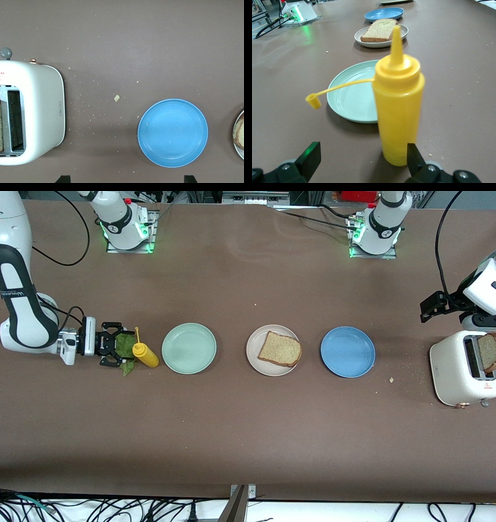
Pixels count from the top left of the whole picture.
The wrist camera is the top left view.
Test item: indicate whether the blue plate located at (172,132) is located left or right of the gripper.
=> right
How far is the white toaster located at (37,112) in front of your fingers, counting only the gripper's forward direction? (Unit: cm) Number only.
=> 24.0
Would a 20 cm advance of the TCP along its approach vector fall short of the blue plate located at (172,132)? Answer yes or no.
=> yes
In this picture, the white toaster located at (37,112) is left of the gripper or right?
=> left
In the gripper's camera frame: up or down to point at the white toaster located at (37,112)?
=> up
